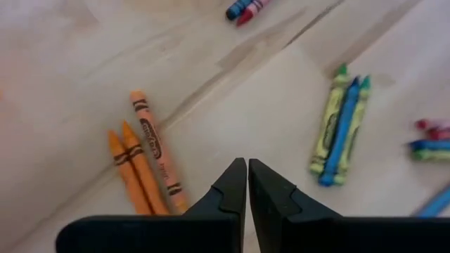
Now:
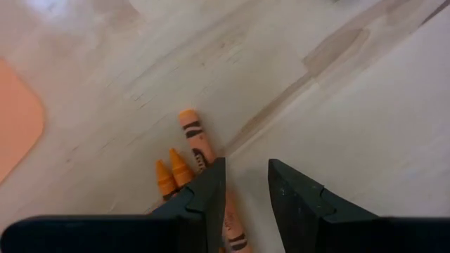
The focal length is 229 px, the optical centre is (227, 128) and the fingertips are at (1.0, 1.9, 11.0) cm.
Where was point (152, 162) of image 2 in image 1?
[104, 131]
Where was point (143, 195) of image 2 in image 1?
[95, 160]
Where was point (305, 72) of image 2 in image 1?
[219, 71]
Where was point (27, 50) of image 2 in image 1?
out of view
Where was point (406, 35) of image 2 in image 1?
[277, 52]
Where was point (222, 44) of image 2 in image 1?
[163, 48]
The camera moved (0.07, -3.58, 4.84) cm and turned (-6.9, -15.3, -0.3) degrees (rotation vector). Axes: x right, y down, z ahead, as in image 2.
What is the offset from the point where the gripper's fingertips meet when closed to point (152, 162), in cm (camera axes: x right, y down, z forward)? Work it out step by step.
Same point in image 1: (104, 131)
Lens distortion: small
With the camera's turn undone = (104, 131) rotated by (6.9, 15.3, 0.3) degrees = (174, 104)
Shift in y = 104 - 162 = -58 px
Pixels from centre = 104 - 128 = -24 px
Depth = (focal length * move down - pixels from centre * move ahead) / shift = (229 * (-3.58) - (-24) * 4.84) / (-58) = (-819.82 - (-116.16)) / (-58) = -703.66 / (-58) = 12.1 cm
Right of the camera = (x - centre x) * depth / focal length = (152 - 227) * 12.1 / 229 = -4.0 cm
Down from the camera = (y - centre y) * depth / focal length = (162 - 128) * 12.1 / 229 = 1.8 cm
From the fingertips = (right, down, depth) - fingertips = (-4.0, 1.8, 12.1) - (1.0, 1.9, 11.0) = (-5.0, -0.1, 1.1) cm
Between the fingers? maybe
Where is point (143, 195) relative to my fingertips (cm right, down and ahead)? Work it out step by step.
Same point in image 1: (95, 160)
Lens distortion: small
With the camera's turn undone = (95, 160) rotated by (6.9, 15.3, 0.3) degrees = (168, 130)
Shift in y = 130 - 195 = -65 px
Pixels from centre = 130 - 128 = 2 px
Depth = (focal length * move down - pixels from centre * move ahead) / shift = (229 * (-3.58) - 2 * 4.84) / (-65) = (-819.82 - 9.68) / (-65) = -829.5 / (-65) = 12.8 cm
Right of the camera = (x - centre x) * depth / focal length = (143 - 227) * 12.8 / 229 = -4.7 cm
Down from the camera = (y - centre y) * depth / focal length = (195 - 128) * 12.8 / 229 = 3.7 cm
From the fingertips = (right, down, depth) - fingertips = (-4.7, 3.7, 12.8) - (1.0, 1.9, 11.0) = (-5.7, 1.8, 1.8) cm
Between the fingers? no
